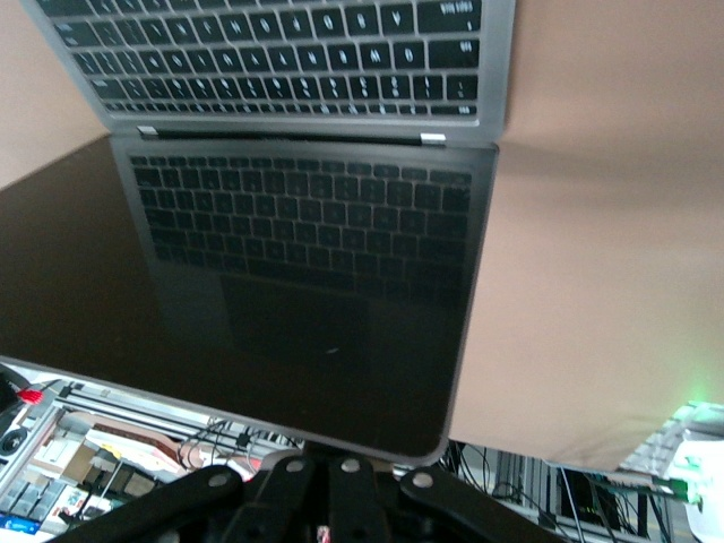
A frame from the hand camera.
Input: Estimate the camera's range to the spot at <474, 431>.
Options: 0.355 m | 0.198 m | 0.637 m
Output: 0.637 m
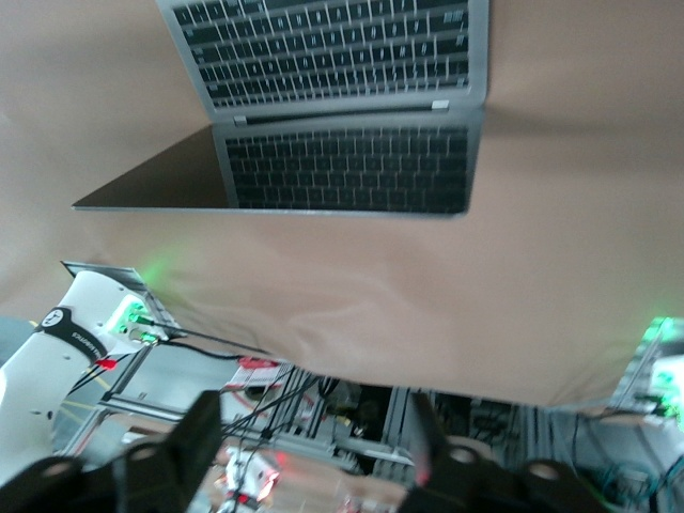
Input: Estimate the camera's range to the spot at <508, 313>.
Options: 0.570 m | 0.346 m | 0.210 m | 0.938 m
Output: 0.570 m
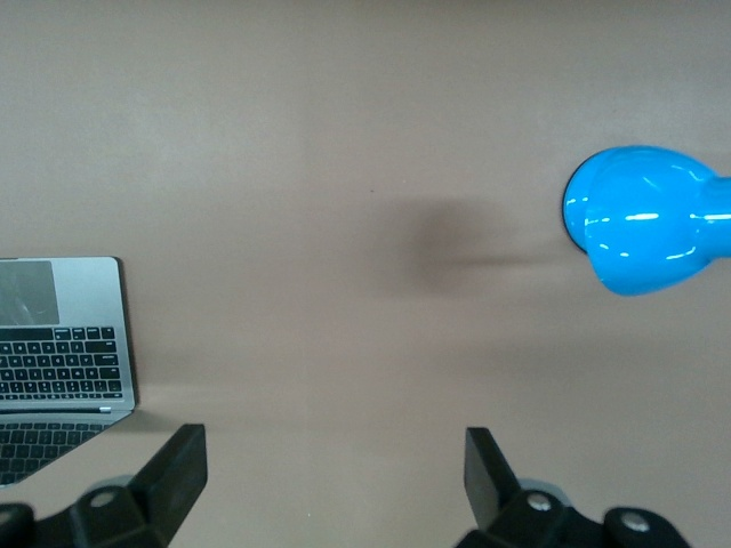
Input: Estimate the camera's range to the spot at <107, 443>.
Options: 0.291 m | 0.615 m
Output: 0.615 m
